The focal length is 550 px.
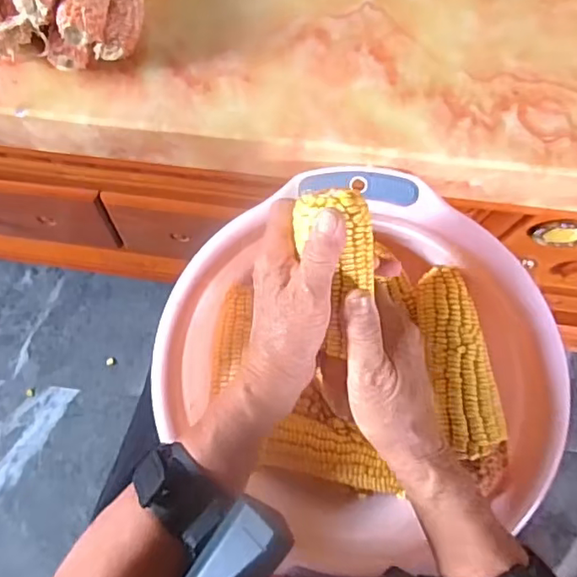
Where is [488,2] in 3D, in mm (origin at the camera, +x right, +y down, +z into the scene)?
(158, -230, 445)

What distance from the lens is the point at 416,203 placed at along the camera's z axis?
0.420 m

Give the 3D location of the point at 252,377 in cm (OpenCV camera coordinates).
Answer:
(-2.4, 5.2, 34.6)

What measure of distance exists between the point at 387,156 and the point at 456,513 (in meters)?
0.230

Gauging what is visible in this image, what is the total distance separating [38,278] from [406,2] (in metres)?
0.705

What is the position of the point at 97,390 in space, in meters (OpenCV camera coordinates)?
(-0.300, 0.157, 0.850)

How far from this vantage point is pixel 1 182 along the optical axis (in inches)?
23.18

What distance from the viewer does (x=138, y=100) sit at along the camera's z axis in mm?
401

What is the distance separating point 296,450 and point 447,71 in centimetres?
32.2

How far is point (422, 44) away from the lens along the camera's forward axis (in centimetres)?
43.1

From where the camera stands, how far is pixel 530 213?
543 millimetres

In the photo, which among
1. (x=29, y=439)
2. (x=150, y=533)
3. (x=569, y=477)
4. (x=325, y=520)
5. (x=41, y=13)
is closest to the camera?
(x=150, y=533)

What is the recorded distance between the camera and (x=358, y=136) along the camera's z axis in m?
0.403

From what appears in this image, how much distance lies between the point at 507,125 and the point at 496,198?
58 millimetres

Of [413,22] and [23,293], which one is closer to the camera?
[413,22]

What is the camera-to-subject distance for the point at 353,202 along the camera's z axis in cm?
33.5

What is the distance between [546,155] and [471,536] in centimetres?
25.1

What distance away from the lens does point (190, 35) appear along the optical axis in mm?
418

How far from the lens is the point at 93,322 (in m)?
0.872

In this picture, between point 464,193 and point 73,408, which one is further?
point 73,408

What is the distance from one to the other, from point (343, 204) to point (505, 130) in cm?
16.0

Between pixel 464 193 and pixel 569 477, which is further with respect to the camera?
pixel 569 477

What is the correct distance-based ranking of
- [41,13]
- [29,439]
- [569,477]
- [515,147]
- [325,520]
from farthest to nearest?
[569,477], [29,439], [325,520], [515,147], [41,13]
